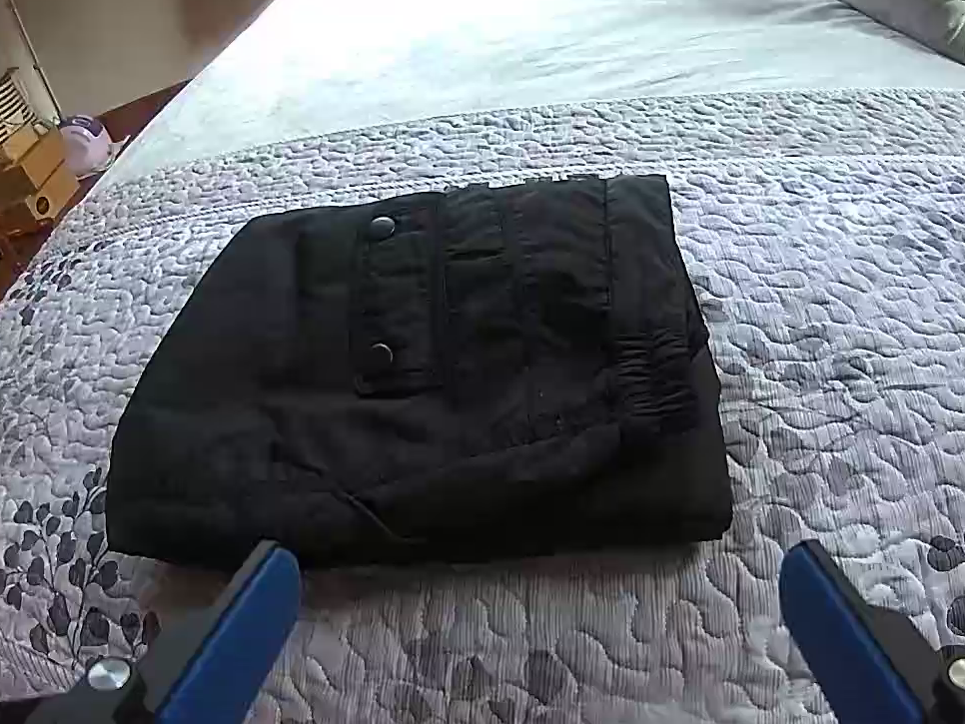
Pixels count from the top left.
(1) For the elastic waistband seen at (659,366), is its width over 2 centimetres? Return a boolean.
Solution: True
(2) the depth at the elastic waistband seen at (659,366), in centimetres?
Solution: 28
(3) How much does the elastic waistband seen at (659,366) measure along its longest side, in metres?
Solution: 0.05
